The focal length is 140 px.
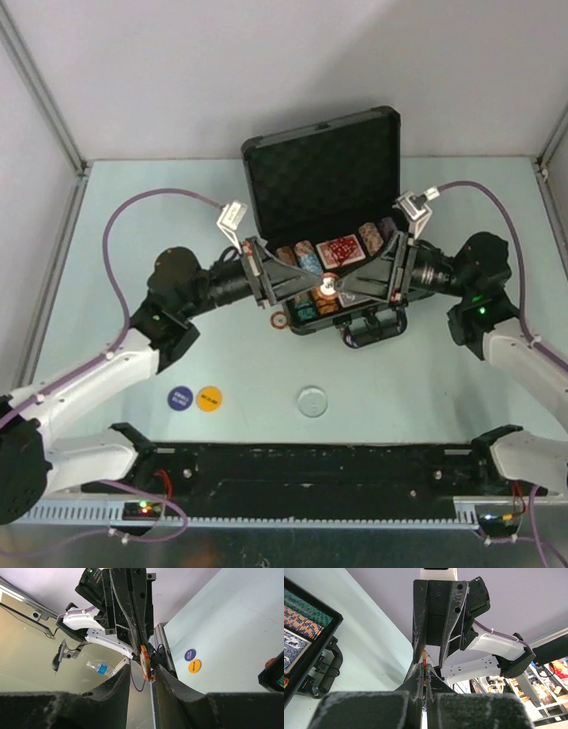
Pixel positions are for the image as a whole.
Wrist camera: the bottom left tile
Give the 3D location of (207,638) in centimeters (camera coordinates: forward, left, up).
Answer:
(49.5, -22.2, 3.7)

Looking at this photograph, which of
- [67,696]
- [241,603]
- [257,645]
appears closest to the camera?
[67,696]

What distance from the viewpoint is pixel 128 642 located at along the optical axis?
194 millimetres

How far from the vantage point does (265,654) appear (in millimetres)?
329

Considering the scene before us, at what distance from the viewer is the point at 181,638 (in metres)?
0.61

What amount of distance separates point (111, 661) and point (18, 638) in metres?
0.55

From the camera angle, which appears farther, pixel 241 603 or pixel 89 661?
pixel 89 661

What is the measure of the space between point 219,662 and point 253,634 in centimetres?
11.1

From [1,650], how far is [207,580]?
1162 mm

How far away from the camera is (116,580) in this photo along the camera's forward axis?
18.7 cm

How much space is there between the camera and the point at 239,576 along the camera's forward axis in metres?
0.51

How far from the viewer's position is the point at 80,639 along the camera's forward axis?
528 mm

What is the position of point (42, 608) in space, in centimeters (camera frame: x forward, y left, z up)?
(72.3, 50.8, 20.7)

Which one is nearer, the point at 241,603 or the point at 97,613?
the point at 97,613

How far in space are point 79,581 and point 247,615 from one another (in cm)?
44.5

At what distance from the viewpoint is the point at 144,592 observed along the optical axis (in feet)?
0.62

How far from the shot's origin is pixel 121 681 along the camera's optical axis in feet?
0.31
